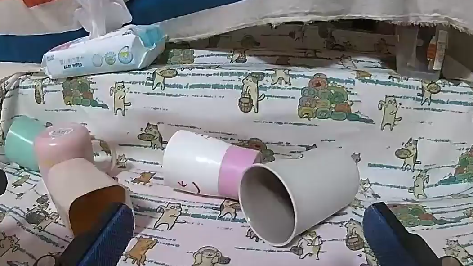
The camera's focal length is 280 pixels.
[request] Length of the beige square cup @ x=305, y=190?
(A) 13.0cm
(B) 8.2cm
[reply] A
